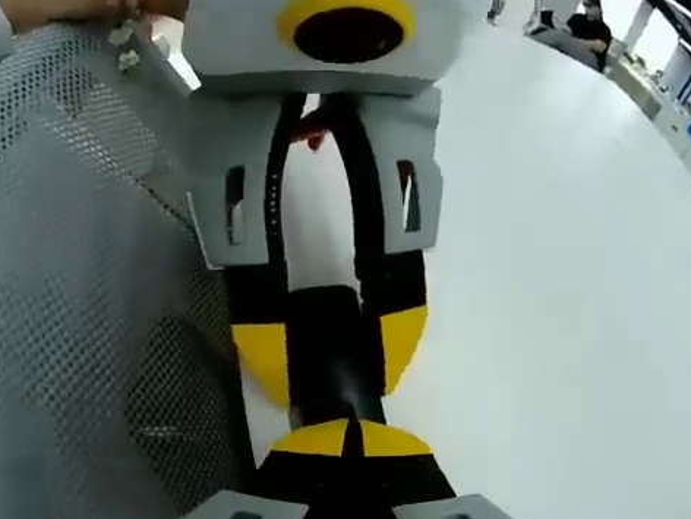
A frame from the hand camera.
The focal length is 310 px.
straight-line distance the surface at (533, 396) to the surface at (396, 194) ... 5.8 inches
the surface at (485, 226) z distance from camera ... 8.1 inches
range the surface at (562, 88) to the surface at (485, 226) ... 18.5 inches
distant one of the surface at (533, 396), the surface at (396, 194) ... the surface at (533, 396)
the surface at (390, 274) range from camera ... 4.8 inches
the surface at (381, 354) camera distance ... 5.2 inches
